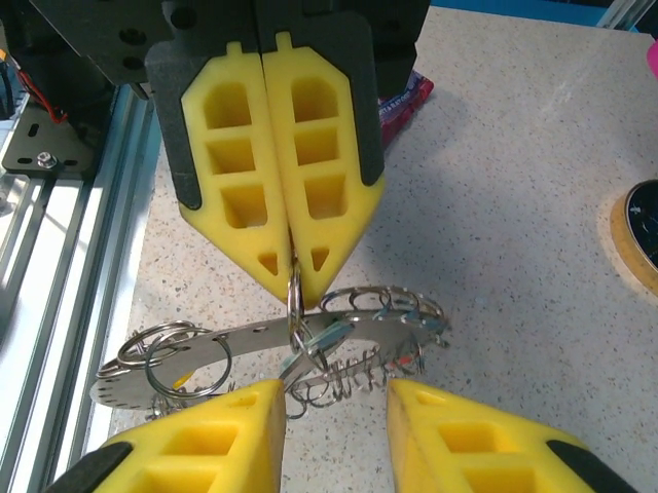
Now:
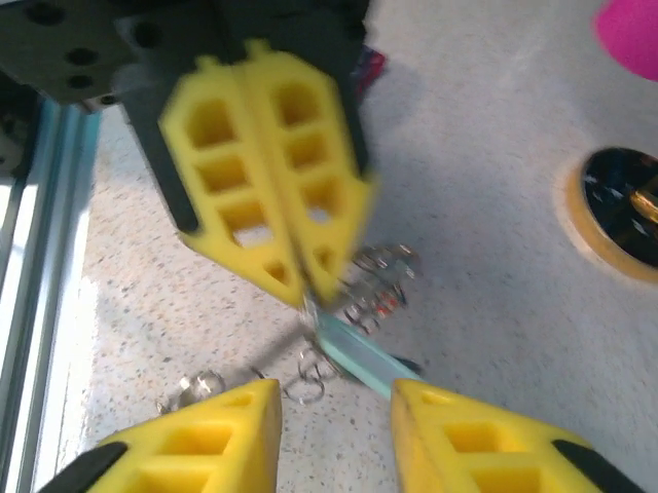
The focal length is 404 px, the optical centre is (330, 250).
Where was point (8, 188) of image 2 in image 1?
[77, 189]
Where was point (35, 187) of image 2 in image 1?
[100, 189]
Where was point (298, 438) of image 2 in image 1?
[339, 447]
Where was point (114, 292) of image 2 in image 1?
[168, 290]
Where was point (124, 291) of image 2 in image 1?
[177, 290]
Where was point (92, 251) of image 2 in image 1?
[149, 250]
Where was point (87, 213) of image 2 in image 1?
[146, 214]
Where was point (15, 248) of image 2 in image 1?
[80, 243]
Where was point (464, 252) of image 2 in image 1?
[507, 274]
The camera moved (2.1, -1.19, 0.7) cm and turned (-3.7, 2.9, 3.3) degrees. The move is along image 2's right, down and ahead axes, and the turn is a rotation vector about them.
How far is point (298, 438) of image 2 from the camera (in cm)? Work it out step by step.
Same point in image 1: (339, 447)
Lens distortion: small
With the camera's turn undone = (339, 447) rotated by (3.7, -2.9, -3.3) degrees = (329, 415)
Shift in x = 329 - 298 = 31 px
Pixels from centre = 329 - 330 = -1 px
Depth = (focal length * move right - pixels from centre * move ahead) / shift = (404 * 2.1 - (-1) * 0.7) / 31 = (848.4 - (-0.7)) / 31 = 849.1 / 31 = 27.4 cm
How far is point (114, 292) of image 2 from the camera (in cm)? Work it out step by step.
Same point in image 1: (168, 290)
Lens distortion: small
With the camera's turn undone = (168, 290) rotated by (3.7, -2.9, -3.3) degrees = (147, 274)
Shift in x = 147 - 114 = 33 px
Pixels from centre = 147 - 330 = -183 px
Depth = (focal length * move right - pixels from centre * move ahead) / shift = (404 * 2.1 - (-183) * 0.7) / 33 = (848.4 - (-128.1)) / 33 = 976.5 / 33 = 29.6 cm
